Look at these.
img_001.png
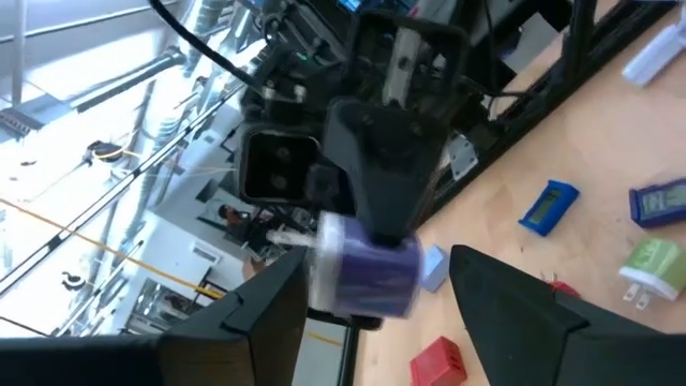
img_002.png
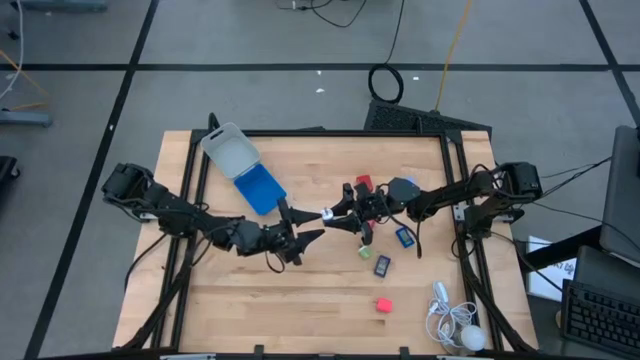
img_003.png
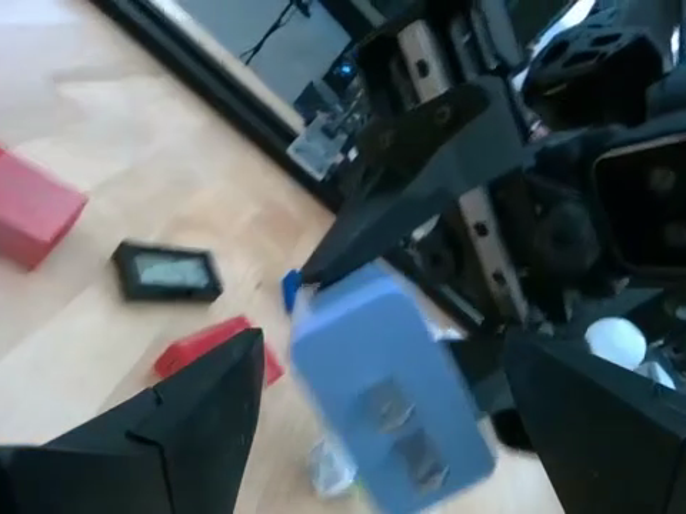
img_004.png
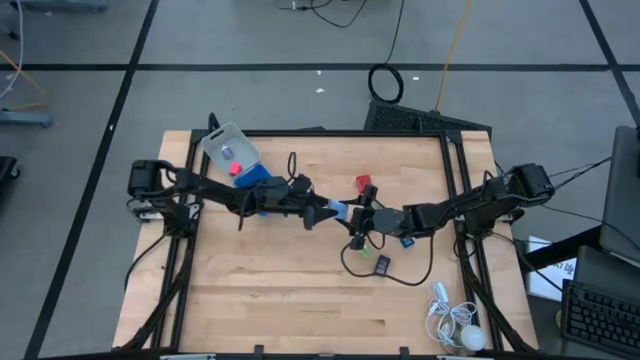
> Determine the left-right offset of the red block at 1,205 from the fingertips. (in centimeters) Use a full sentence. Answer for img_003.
Laterally, the red block at 1,205 lies away from the gripper tips by 17.3 centimetres left.
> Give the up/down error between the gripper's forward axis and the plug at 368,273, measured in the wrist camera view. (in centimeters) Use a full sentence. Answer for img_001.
Seen from the wrist camera, the plug at 368,273 sits off the gripper axis vertically, at 0.7 centimetres down.
